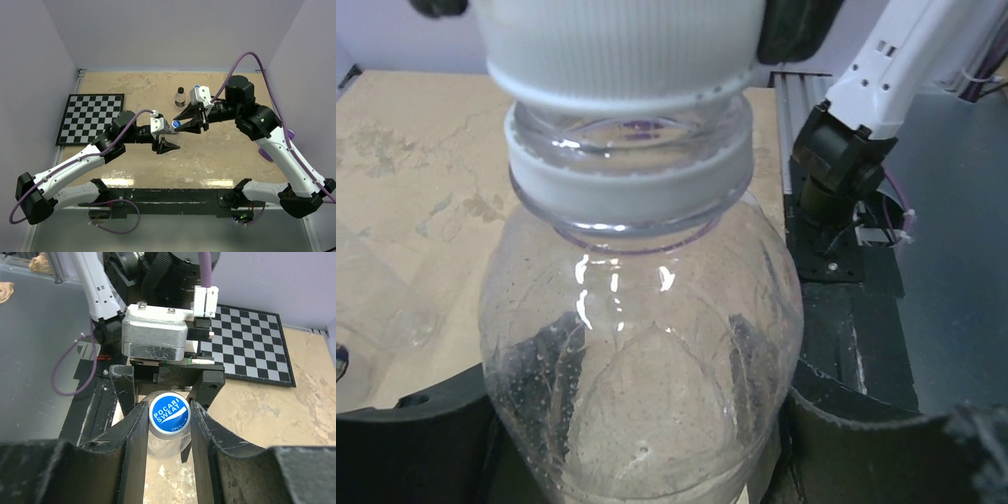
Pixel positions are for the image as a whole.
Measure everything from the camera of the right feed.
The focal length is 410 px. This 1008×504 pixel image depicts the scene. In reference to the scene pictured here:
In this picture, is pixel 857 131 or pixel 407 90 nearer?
pixel 857 131

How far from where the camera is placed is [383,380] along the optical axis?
0.402 m

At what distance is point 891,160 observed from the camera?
1.826 ft

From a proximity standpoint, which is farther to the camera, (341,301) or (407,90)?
(407,90)

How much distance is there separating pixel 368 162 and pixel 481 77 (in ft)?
0.747

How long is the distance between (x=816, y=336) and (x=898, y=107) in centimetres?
22.9

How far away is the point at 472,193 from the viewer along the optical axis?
538 millimetres

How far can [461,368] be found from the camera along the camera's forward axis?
0.409m

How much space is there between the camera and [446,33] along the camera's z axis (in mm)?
663

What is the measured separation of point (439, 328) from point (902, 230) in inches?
21.17

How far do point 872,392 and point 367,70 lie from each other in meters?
0.906

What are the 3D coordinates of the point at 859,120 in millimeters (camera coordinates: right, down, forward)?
(161, -120, 363)

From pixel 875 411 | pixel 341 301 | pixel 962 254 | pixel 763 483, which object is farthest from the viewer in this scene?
pixel 962 254

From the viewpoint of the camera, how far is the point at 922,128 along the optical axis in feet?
1.933

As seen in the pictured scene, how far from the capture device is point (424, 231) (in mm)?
504

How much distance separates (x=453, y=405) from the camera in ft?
0.229

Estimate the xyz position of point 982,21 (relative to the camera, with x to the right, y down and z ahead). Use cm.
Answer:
(42.3, -32.5, 56.4)
